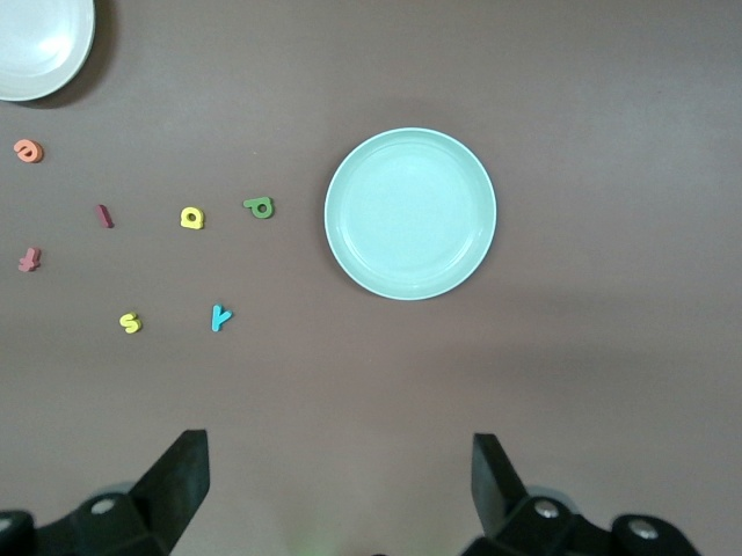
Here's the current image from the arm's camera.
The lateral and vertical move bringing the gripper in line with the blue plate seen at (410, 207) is 2 in right and 4 in up.
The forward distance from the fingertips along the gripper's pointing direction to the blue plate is 15 in.
